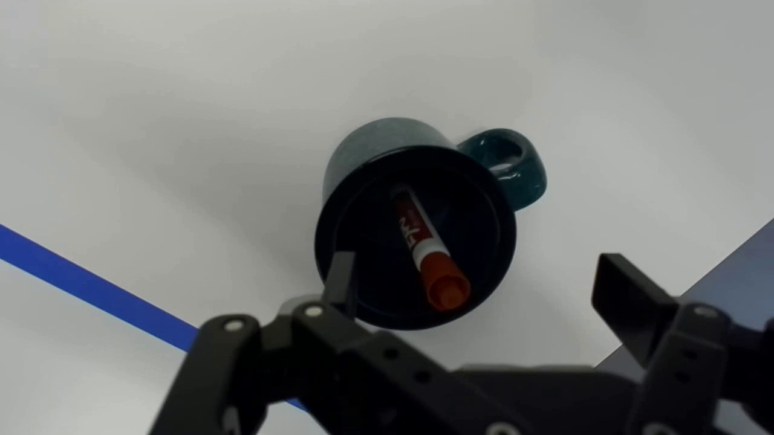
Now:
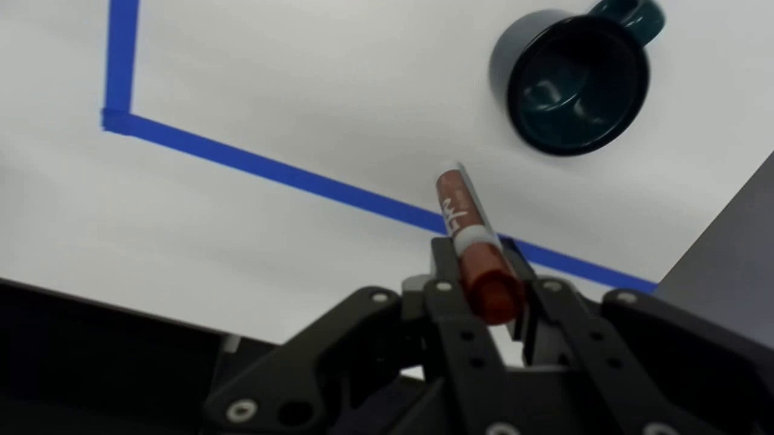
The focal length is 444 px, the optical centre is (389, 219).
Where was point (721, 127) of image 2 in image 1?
[573, 313]
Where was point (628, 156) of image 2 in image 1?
[473, 320]
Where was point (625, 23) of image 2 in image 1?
[498, 174]
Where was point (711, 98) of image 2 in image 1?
[570, 278]
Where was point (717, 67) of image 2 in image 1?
[582, 248]
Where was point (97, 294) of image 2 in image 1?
out of view
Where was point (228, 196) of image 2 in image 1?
out of view
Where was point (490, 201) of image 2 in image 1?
hidden
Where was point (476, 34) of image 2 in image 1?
[319, 120]
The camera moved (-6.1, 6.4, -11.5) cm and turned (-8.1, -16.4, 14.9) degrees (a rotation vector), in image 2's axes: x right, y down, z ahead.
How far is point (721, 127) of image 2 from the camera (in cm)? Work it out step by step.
Same point in image 1: (573, 313)
Lens distortion: small
With the camera's turn undone = (573, 313) rotated by (8.1, 16.4, -14.9) degrees = (756, 183)
Shift in y = 183 - 127 = 56 px
Pixels from centre = 183 - 219 = -36 px
Depth = (focal length * move down - pixels from centre * move ahead) / shift = (444 * 6.4 - (-36) * (-11.5)) / 56 = (2841.6 - 414) / 56 = 2427.6 / 56 = 43.4 cm
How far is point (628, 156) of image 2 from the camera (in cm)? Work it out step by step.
Same point in image 1: (473, 320)
Lens distortion: small
With the camera's turn undone = (473, 320) rotated by (8.1, 16.4, -14.9) degrees = (630, 219)
Shift in y = 219 - 156 = 63 px
Pixels from centre = 219 - 219 = 0 px
Depth = (focal length * move down - pixels from centre * move ahead) / shift = (444 * 6.4 - 0 * (-11.5)) / 63 = (2841.6 - 0) / 63 = 2841.6 / 63 = 45.1 cm
